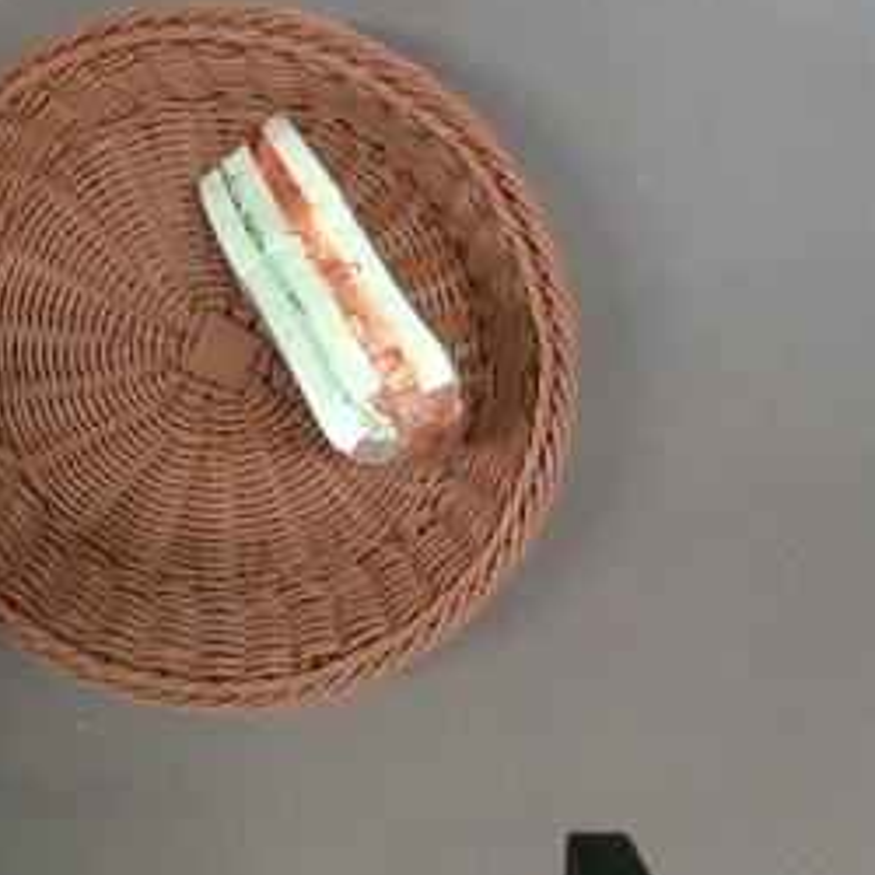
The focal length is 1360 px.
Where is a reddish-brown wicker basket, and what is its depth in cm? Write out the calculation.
Location: (113, 470)
Endpoints: (218, 5), (218, 708)
Size in the image = 708 - 5 = 703 px
True size ≈ 28.8 cm
Distance = focal length · true size / size in the image = 1360 · 28.8 / 703 = 55.7 cm
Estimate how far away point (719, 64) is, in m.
0.57
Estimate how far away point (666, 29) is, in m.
0.57
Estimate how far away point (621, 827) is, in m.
0.63
